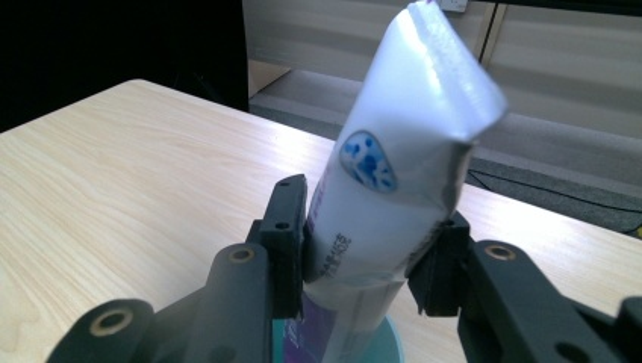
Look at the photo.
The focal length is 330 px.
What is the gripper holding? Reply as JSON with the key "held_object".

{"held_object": "white and purple tube"}

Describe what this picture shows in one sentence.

A black robotic gripper holds a white and purple tube upright above a light wooden table, with a round teal item partly visible behind it.

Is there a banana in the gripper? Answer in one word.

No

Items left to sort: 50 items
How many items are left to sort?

There are 50 items left to sort.

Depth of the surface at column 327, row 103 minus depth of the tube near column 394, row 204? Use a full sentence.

The additional distance from the camera to the surface at column 327, row 103, beyond the tube near column 394, row 204, is 183 cm.

